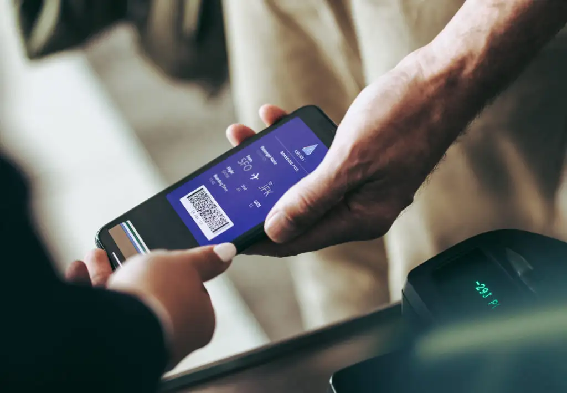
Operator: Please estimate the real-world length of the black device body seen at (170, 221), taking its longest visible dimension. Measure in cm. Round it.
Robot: 14
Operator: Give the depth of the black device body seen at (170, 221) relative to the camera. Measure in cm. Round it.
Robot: 42
